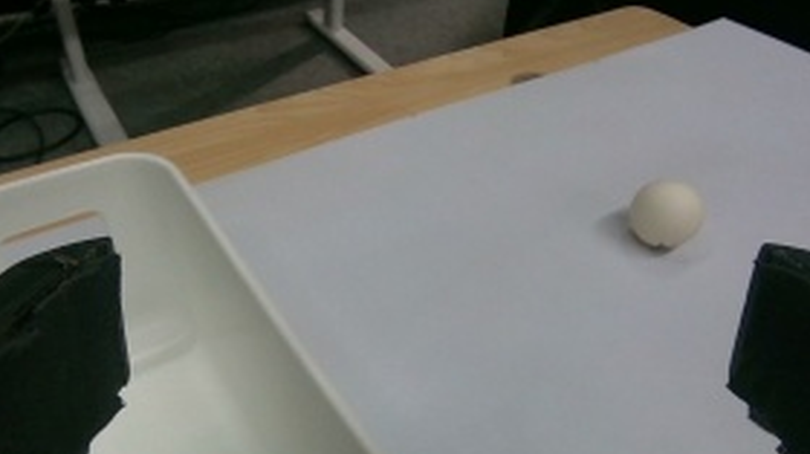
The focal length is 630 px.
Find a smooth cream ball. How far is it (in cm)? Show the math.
Location: (666, 206)
Edge pixels: (641, 188), (690, 237)
Apparent size = √((690 - 641)² + (237 - 188)²) = 69 px
Real size ≈ 3.8 cm
Depth = focal length × real size / apparent size = 630 × 3.8 / 69 = 34.7 cm
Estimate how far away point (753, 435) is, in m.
0.28
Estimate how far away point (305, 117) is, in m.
0.49
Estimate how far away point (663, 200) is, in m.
0.35
